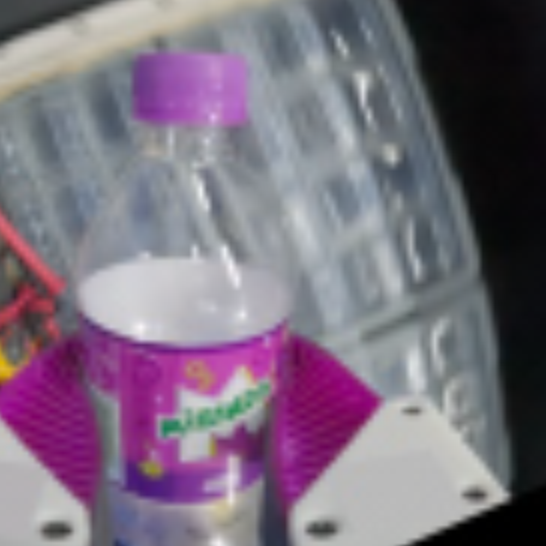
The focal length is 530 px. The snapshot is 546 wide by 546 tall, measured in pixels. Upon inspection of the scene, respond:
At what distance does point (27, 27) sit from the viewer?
0.809ft

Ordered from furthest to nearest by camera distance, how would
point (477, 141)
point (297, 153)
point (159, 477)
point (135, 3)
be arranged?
point (477, 141)
point (297, 153)
point (135, 3)
point (159, 477)

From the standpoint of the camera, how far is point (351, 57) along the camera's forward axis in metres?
0.367

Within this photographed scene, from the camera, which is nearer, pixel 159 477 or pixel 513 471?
pixel 159 477

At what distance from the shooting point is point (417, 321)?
42.4 cm

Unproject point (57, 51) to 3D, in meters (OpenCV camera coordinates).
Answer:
(-0.120, -0.121, 0.256)

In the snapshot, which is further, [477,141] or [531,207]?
[477,141]

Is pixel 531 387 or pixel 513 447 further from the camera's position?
pixel 513 447

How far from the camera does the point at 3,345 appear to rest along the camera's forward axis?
294 millimetres

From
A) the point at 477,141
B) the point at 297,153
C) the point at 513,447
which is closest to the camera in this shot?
the point at 297,153

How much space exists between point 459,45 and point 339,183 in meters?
0.173

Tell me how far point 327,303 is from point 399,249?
0.228 ft

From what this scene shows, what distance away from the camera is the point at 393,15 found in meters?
0.362

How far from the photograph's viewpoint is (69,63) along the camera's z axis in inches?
11.63

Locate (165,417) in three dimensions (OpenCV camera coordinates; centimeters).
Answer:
(-2.3, 3.4, 11.8)

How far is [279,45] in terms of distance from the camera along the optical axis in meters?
0.356

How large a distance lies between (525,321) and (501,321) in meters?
0.063

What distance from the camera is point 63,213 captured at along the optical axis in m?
0.363

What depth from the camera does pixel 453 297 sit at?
1.390 ft

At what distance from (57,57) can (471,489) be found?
0.972 ft

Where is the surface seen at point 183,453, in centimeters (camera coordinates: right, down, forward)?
(-2.0, 4.5, 12.2)

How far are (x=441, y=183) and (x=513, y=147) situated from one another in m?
0.075

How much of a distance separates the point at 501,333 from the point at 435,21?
0.354 metres
